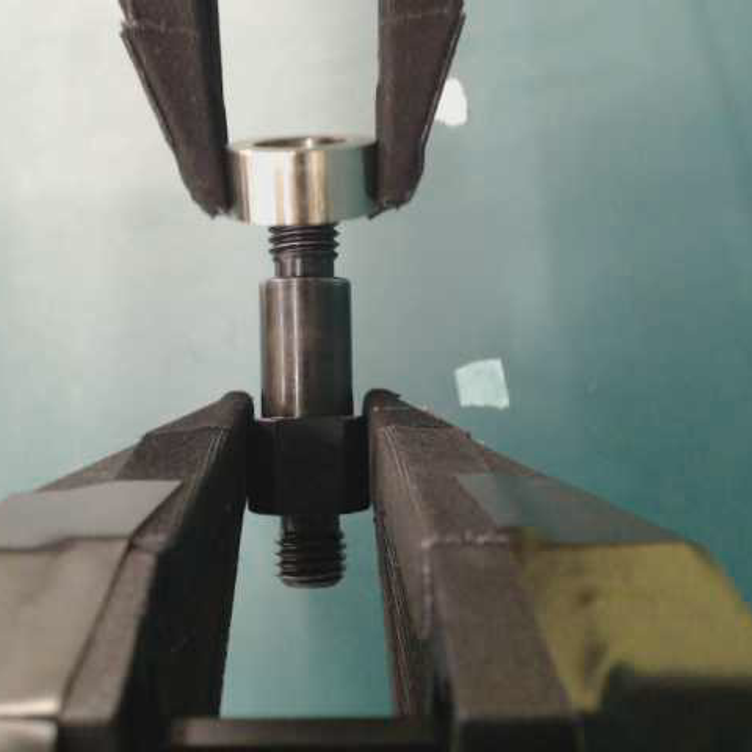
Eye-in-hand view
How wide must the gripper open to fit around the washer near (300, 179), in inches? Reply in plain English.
Width-wise, the washer near (300, 179) comes in at 0.4 inches.
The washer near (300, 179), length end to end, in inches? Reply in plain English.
The longest visible dimension of the washer near (300, 179) is 0.7 inches.
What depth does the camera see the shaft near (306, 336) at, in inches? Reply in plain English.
The camera is separated from the shaft near (306, 336) by 5.3 inches.
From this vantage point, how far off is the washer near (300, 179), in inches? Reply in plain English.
In this image, the depth of the washer near (300, 179) is roughly 5.0 inches.
